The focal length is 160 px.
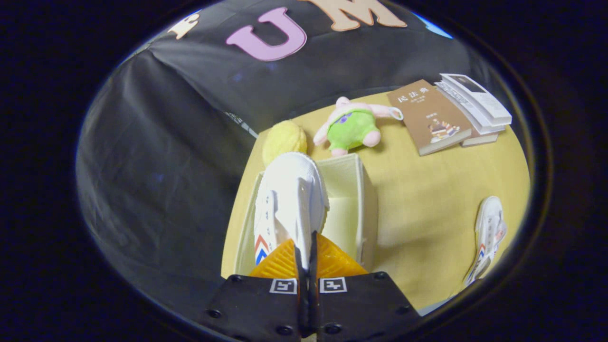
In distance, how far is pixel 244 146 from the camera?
843 mm

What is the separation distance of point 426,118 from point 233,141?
2.864ft

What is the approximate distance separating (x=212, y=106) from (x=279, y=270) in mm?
917

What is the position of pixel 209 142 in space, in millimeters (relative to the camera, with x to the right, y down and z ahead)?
(-493, -201, 656)

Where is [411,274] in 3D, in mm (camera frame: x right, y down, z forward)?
(207, 223, 197)

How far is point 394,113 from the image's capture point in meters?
0.342

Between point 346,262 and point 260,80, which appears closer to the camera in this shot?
point 346,262

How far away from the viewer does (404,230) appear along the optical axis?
0.260 m

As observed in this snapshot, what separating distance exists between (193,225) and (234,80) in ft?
2.598

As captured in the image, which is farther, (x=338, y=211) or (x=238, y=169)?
(x=238, y=169)

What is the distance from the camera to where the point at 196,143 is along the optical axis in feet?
1.944

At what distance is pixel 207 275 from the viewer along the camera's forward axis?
0.484 metres

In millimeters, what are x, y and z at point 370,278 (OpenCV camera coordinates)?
(35, 65, 63)

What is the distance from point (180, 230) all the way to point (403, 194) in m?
0.806

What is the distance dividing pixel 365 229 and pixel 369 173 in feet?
0.747

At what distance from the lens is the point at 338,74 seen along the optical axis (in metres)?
0.525

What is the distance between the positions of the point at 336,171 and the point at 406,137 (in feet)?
0.877

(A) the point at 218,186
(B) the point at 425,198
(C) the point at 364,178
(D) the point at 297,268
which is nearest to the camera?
(D) the point at 297,268

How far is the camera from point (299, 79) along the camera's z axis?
1.848 ft

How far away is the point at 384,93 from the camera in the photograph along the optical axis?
47.3 centimetres

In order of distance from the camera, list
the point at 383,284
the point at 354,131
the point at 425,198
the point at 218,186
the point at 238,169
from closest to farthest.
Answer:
the point at 383,284, the point at 425,198, the point at 354,131, the point at 218,186, the point at 238,169

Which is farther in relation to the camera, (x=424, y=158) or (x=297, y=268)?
(x=424, y=158)

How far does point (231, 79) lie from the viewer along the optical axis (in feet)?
1.766
